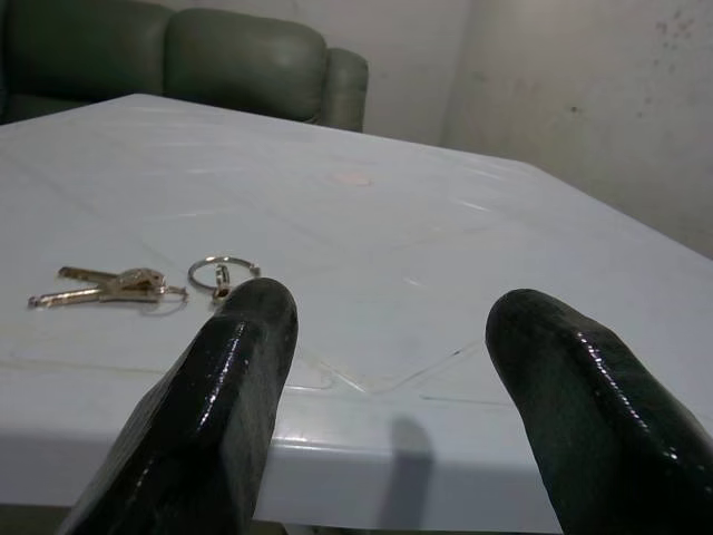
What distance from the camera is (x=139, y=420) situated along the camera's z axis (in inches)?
2.37

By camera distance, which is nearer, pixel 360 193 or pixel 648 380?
pixel 648 380

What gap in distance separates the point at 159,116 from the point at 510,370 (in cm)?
70.1

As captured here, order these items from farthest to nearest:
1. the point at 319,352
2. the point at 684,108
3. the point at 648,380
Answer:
1. the point at 684,108
2. the point at 319,352
3. the point at 648,380

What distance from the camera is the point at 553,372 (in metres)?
0.076

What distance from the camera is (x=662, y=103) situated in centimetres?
80.9

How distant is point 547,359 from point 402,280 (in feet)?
0.703

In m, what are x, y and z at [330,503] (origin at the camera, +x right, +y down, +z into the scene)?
(-0.012, 0.087, 0.165)

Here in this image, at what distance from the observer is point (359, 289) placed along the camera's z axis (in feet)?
0.891

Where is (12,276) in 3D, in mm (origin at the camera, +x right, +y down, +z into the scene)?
(-169, 6, 217)

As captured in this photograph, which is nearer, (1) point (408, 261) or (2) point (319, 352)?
(2) point (319, 352)

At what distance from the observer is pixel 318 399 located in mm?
181

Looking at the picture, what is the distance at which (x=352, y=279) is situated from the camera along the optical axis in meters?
0.281

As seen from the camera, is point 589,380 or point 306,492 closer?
point 589,380

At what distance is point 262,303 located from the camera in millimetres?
88

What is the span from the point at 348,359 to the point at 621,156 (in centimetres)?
85.5

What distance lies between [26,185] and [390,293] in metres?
0.275

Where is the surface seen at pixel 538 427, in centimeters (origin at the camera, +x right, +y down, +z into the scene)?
(3.0, 2.8, 7.9)

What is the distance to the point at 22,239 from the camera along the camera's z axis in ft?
0.825

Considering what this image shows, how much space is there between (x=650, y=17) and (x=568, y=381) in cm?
102.6

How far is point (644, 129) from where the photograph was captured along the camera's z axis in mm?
830

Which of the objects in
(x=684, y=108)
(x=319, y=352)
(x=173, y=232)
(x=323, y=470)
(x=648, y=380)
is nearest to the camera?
(x=648, y=380)

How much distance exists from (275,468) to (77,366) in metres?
0.086
